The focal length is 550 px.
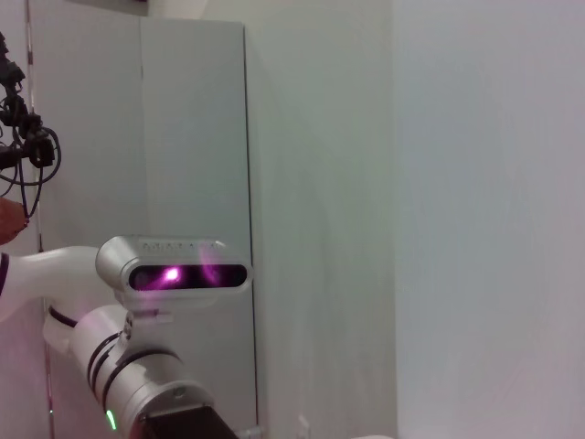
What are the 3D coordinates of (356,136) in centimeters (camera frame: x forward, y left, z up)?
(118.3, -12.3, 18.1)

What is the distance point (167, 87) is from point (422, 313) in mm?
1325

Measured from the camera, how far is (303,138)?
147.2 centimetres

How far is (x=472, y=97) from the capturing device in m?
0.663

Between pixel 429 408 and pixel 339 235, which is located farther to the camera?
pixel 339 235

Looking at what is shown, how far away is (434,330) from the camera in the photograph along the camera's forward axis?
0.765 metres

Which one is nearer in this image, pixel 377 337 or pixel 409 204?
pixel 409 204

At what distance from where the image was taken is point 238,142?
1.912 m

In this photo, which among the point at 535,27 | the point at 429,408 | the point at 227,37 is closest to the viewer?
the point at 535,27

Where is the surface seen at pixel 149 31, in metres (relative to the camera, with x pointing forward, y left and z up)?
(1.782, 0.476, 0.606)

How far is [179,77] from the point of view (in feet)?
5.993

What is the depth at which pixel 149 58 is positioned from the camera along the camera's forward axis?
5.884 ft

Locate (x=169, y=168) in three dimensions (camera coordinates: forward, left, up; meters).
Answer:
(1.868, 0.435, 0.177)

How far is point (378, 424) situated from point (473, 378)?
20.02 inches

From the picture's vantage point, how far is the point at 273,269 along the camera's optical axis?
178.1 centimetres

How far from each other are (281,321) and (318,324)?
0.309 m

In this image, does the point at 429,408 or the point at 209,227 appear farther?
the point at 209,227

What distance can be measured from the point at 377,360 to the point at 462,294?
478mm

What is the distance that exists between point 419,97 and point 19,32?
1.379 m

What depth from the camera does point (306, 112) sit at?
144.1cm

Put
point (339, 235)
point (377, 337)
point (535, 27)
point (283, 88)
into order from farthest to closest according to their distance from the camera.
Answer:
1. point (283, 88)
2. point (339, 235)
3. point (377, 337)
4. point (535, 27)

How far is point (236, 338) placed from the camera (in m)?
2.008

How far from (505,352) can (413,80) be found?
384 millimetres
